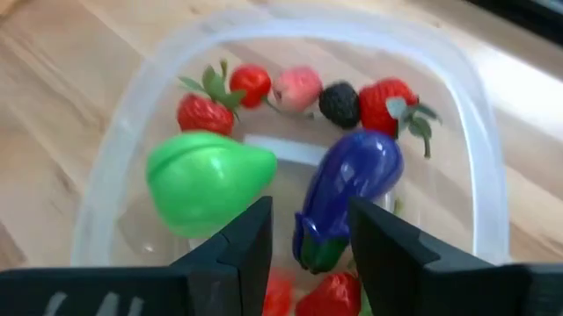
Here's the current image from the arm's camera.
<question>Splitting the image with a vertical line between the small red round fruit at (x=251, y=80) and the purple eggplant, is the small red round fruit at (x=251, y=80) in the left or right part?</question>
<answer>left</answer>
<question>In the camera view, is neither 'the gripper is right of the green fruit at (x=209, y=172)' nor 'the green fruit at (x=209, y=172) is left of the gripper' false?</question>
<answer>yes</answer>
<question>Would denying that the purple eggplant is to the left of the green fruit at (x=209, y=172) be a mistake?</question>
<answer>no</answer>
